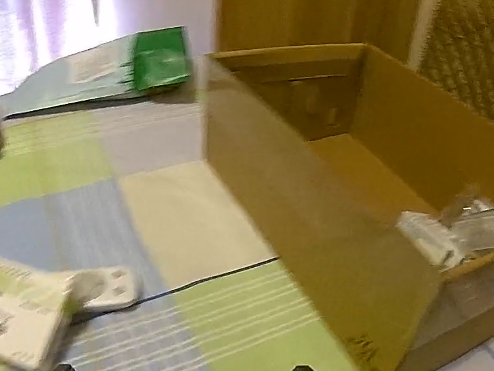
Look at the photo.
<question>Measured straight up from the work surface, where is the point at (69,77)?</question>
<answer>3.3 cm</answer>
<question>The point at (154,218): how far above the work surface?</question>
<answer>0.0 cm</answer>
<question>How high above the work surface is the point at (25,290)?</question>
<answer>3.9 cm</answer>
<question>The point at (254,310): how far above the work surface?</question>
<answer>0.0 cm</answer>
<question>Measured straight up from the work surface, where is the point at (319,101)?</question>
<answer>5.9 cm</answer>
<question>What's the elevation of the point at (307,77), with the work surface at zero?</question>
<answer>9.2 cm</answer>
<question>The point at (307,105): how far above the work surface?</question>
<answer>5.6 cm</answer>
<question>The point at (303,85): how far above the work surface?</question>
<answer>8.3 cm</answer>
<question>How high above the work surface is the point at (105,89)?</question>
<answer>2.6 cm</answer>
